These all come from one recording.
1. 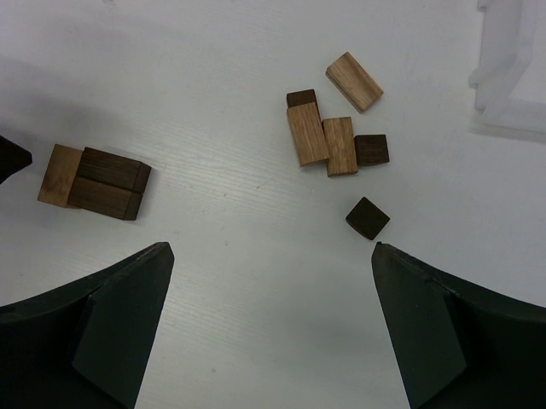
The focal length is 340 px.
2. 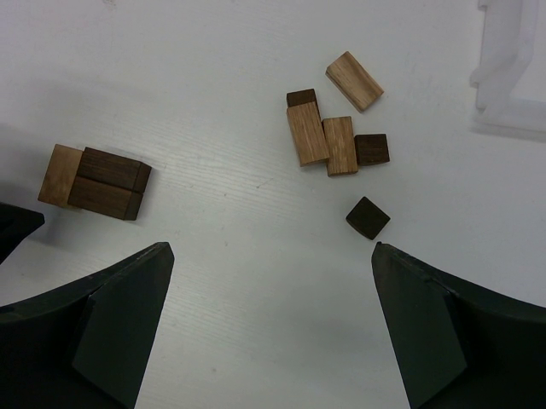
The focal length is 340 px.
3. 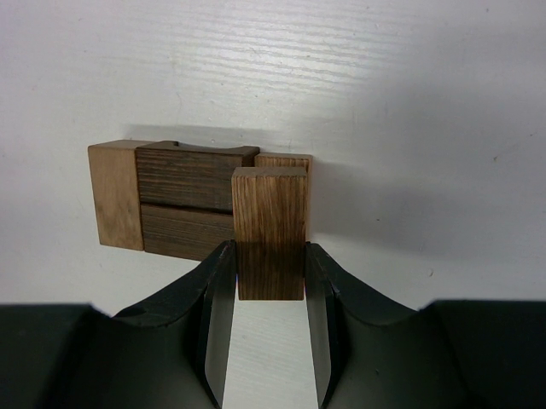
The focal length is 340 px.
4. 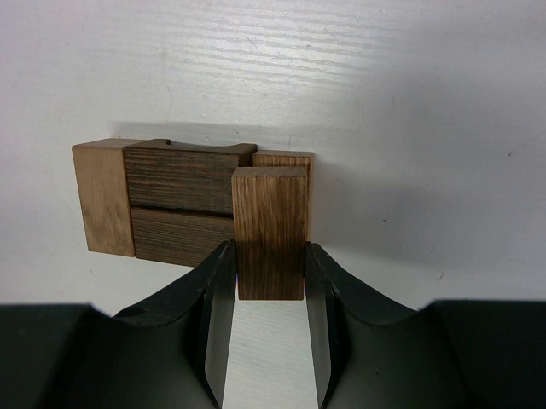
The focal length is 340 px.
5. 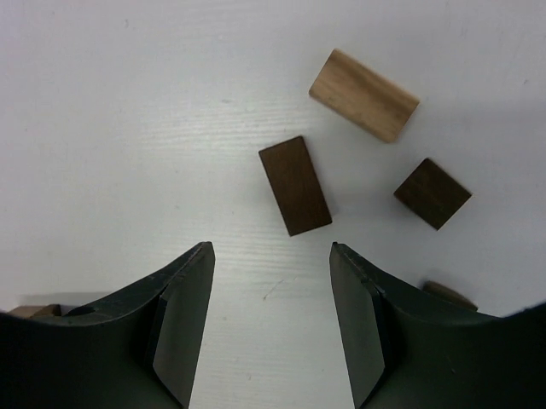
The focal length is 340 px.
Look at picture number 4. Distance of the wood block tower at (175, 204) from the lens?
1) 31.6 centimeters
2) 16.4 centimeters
2
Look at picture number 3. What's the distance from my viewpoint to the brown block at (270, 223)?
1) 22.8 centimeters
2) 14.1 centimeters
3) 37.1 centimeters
2
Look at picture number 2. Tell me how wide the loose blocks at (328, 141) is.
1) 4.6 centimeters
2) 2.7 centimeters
2
